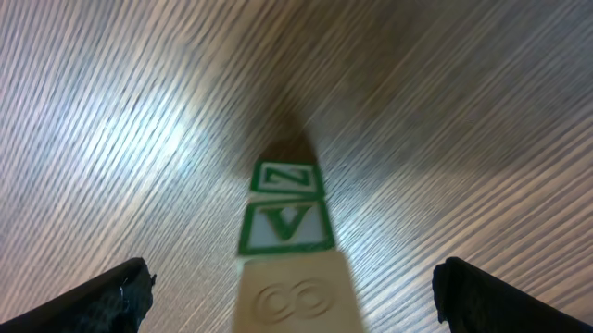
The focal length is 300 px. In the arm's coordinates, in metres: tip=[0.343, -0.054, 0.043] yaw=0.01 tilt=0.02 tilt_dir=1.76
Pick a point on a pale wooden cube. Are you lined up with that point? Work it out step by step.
Pale wooden cube: pixel (297, 299)
Going straight down, the gripper lands at: (295, 187)
Offset right in the picture ~ 0.001 m
Offset up in the picture ~ 0.012 m (measured in the arm's xy plane; from this camera angle, the point appears below the landing spot)
Picture right, in the arm's axes = (cos(yaw), sin(yaw)) = (cos(0.01), sin(0.01)) = (1.000, 0.010)
Picture up, in the arm's axes = (-sin(yaw), cos(yaw)) = (-0.010, 1.000)
Move = offset right * picture right + offset up * picture up = 0.001 * (1.000, 0.010) + 0.012 * (-0.010, 1.000) = (0.001, 0.012) m
Target = tip + move = (0.343, -0.054) + (0.001, 0.012) = (0.344, -0.042) m
Distance to move = sqrt(0.001**2 + 0.012**2) = 0.012 m
Lined up (within 0.02 m)? 0.012 < 0.02, so yes
